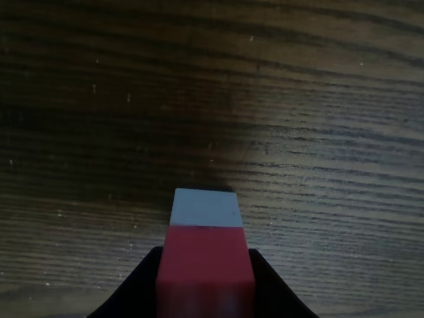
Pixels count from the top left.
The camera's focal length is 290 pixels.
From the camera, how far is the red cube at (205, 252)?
about 3.4 inches
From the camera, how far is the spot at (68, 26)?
about 3.9 inches
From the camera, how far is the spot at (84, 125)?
about 4.3 inches
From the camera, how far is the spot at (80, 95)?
about 4.2 inches
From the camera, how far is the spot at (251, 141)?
about 4.6 inches
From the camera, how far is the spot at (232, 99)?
about 4.3 inches
